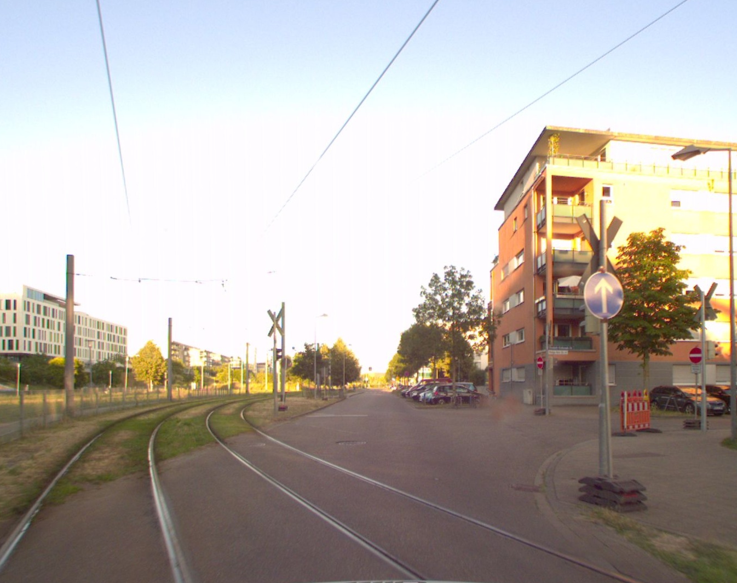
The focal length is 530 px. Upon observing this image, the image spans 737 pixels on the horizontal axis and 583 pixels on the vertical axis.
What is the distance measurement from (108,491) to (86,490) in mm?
349

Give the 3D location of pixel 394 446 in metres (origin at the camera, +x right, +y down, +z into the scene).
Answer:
(0.64, 3.64, 12.24)

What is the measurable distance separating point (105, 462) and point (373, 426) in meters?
9.34

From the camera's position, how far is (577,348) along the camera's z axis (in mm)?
32285

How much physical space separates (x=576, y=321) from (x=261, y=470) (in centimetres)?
3060

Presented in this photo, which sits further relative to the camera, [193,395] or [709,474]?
[193,395]

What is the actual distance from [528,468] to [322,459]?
13.1 ft

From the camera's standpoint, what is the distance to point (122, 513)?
598 centimetres

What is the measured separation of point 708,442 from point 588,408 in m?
17.0

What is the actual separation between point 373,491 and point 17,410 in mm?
11319

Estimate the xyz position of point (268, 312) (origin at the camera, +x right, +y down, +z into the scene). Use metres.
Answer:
(-4.41, 0.97, 23.68)

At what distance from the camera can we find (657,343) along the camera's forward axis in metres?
27.1

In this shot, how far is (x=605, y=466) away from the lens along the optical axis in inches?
361

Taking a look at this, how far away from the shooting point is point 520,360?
38.6 m

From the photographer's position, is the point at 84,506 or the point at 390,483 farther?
the point at 390,483

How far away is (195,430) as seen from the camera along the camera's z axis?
14496 mm

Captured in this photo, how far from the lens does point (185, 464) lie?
31.6 feet

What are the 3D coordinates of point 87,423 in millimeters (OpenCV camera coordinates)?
(-9763, 4552, 18173)

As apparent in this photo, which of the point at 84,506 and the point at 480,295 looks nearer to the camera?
the point at 84,506

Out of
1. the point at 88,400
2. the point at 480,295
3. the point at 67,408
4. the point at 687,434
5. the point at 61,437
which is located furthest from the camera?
the point at 480,295

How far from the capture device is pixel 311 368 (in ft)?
158

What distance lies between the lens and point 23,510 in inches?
241

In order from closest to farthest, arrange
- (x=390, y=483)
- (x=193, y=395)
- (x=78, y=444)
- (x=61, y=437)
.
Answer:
(x=390, y=483) → (x=78, y=444) → (x=61, y=437) → (x=193, y=395)
